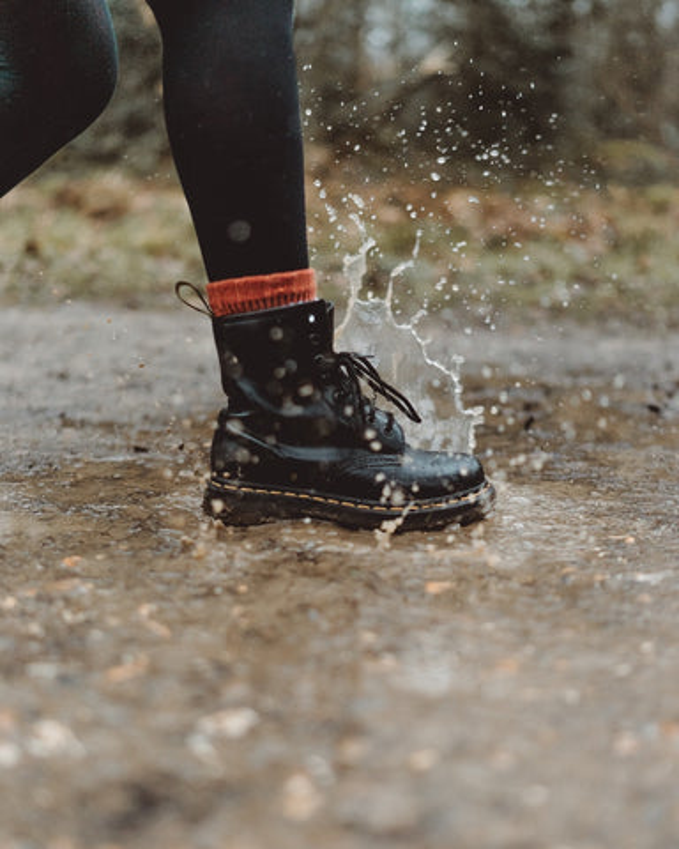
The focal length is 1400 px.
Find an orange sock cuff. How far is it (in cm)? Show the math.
Location: (260, 292)
Edge pixels: (207, 299), (315, 283)
Size in pixels = sqrt((315 - 207)**2 + (299 - 283)**2) = 109 px
Real size ~ 10.3 cm
Distance from the camera = focal length * real size / size in pixels = 1400 * 10.3 / 109 = 132.3 cm
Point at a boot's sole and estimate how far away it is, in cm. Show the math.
Location: (342, 506)
Edge pixels: (204, 503), (487, 510)
Size in pixels = sqrt((487 - 204)**2 + (510 - 503)**2) = 283 px
Real size ~ 27.5 cm
Distance from the camera = focal length * real size / size in pixels = 1400 * 27.5 / 283 = 136.0 cm
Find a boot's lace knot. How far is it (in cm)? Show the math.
Location: (372, 377)
Edge pixels: (319, 354), (419, 421)
Size in pixels = sqrt((419 - 319)**2 + (421 - 354)**2) = 120 px
Real size ~ 12.0 cm
Distance from the camera = focal length * real size / size in pixels = 1400 * 12.0 / 120 = 140.0 cm
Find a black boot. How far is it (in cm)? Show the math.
Location: (320, 435)
Edge pixels: (179, 290), (473, 520)
Size in pixels = sqrt((473 - 179)**2 + (520 - 290)**2) = 373 px
Real size ~ 36.3 cm
Distance from the camera = focal length * real size / size in pixels = 1400 * 36.3 / 373 = 136.2 cm
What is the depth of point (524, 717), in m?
1.01
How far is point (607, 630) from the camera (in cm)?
112.9
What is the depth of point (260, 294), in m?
1.32
